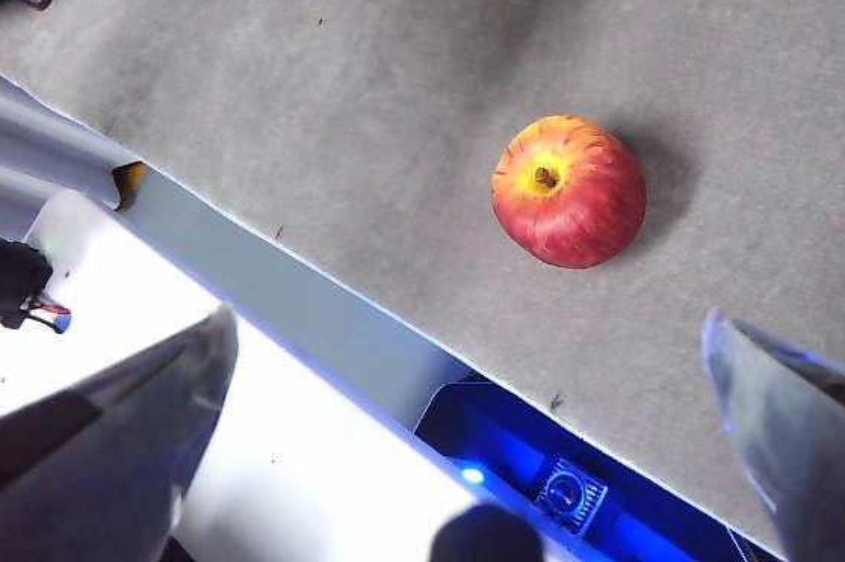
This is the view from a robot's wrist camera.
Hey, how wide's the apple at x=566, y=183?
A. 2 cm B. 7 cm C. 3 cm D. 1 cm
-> B
